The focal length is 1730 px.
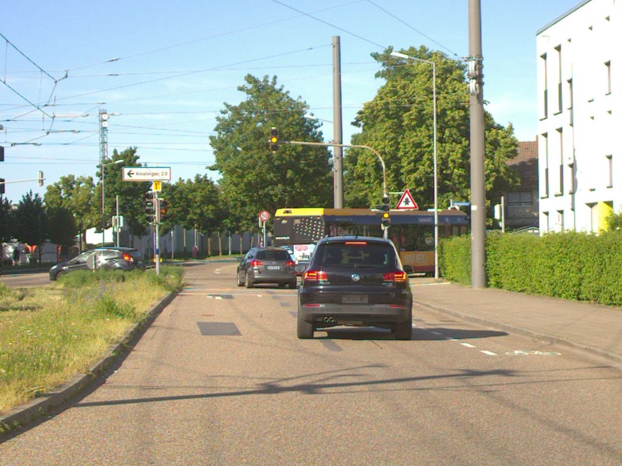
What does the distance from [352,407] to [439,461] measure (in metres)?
4.07

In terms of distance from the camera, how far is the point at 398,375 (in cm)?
2003

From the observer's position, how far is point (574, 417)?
50.8 feet

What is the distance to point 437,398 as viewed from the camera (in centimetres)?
1704

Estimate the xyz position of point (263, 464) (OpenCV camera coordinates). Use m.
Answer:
(-0.33, 1.57, 11.77)

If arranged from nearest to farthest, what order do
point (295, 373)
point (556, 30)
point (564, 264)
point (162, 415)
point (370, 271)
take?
point (162, 415), point (295, 373), point (370, 271), point (564, 264), point (556, 30)

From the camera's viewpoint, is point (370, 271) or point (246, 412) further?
point (370, 271)

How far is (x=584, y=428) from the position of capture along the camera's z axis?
1450 centimetres

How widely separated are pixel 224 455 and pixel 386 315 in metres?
14.7

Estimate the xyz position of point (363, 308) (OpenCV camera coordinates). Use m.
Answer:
(0.82, 1.16, 26.59)

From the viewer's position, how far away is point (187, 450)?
1253 cm

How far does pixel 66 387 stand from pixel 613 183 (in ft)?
131

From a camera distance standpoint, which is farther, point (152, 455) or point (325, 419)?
point (325, 419)

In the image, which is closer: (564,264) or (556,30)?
(564,264)

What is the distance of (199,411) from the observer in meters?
15.5

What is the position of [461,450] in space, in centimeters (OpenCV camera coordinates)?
(112, 161, 1284)

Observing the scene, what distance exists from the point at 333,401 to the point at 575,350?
351 inches

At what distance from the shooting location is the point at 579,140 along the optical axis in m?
59.0

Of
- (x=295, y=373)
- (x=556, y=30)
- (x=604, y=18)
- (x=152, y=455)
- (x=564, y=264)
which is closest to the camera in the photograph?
(x=152, y=455)

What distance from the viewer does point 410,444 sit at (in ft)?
43.1

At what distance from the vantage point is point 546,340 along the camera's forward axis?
28.0 meters

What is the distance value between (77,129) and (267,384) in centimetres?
4456

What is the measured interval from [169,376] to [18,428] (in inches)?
234
